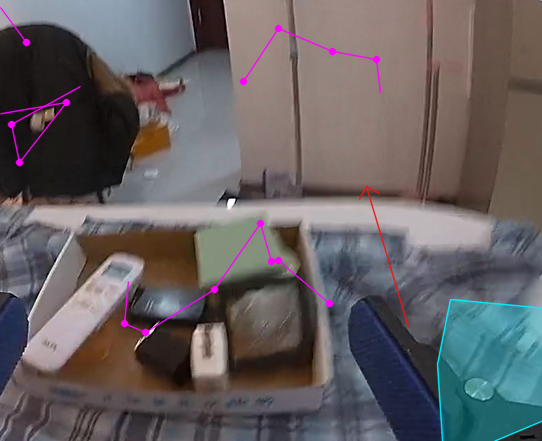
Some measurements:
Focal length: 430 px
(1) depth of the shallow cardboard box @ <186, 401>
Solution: 27.8 centimeters.
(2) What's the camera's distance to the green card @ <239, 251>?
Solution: 36.1 centimeters.
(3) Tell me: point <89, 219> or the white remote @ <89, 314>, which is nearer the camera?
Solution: The white remote @ <89, 314>.
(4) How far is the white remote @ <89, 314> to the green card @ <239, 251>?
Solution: 13.7 centimeters.
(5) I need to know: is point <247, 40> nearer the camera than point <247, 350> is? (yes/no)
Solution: No.
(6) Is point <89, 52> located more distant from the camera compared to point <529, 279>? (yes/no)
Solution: Yes.
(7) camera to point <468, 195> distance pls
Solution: 147.6 centimeters.
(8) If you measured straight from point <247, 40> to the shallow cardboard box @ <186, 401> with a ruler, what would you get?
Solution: 147.6 centimeters.
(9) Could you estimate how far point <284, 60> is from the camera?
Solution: 153.4 centimeters.
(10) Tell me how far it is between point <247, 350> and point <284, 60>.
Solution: 139.4 centimeters.
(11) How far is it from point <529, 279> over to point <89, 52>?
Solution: 145.3 centimeters.
